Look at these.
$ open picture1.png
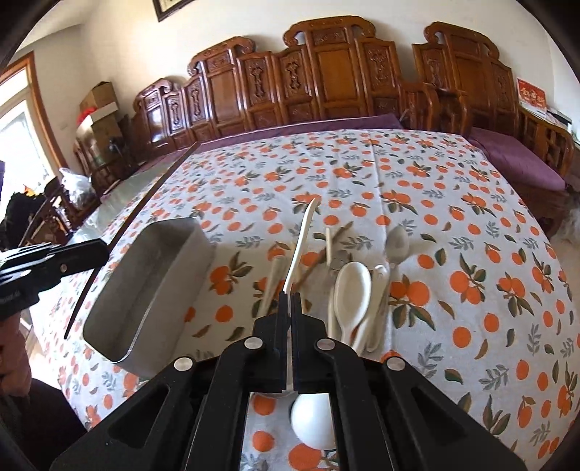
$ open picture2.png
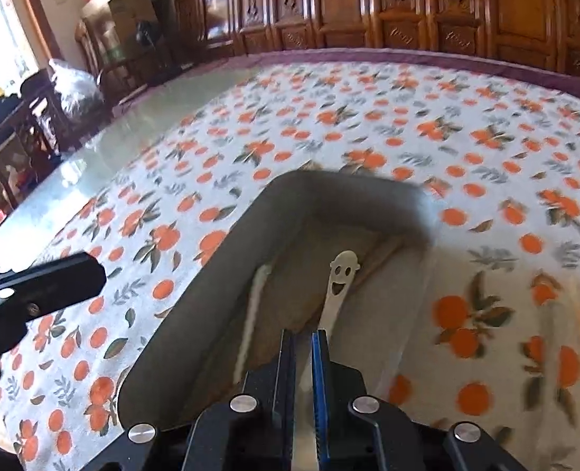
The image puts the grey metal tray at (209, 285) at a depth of 19.6 centimeters.
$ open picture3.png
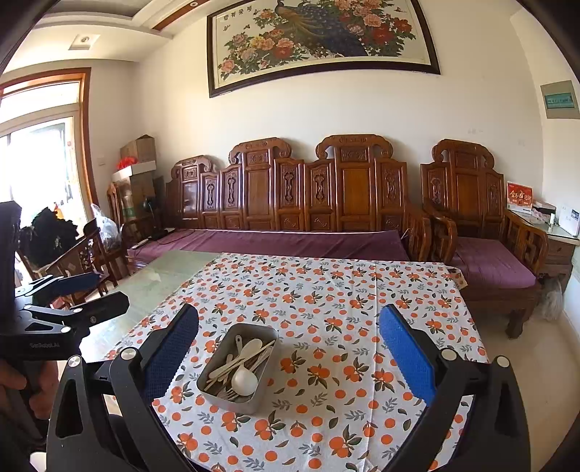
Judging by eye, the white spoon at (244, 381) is 38.0 centimeters from the camera.
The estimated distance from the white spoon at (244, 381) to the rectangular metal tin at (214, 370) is 7.3 centimeters.
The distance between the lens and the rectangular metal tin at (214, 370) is 39.8 centimeters.
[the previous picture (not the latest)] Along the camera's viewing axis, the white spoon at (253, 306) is 21.5 centimeters out.
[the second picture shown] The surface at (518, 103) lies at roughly 37.4 centimeters from the camera.
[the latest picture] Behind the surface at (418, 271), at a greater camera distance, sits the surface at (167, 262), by 28.6 centimeters.
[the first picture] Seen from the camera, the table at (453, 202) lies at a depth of 26.7 centimeters.
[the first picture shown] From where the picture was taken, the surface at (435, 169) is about 33.8 centimeters away.
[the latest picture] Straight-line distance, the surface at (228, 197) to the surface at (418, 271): 147.6 centimeters.
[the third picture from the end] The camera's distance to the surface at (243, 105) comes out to 117.0 centimeters.
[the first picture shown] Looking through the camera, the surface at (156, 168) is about 78.3 centimeters away.
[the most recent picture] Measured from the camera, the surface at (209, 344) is 51.2 centimeters away.
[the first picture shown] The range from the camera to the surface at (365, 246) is 24.9 centimeters.
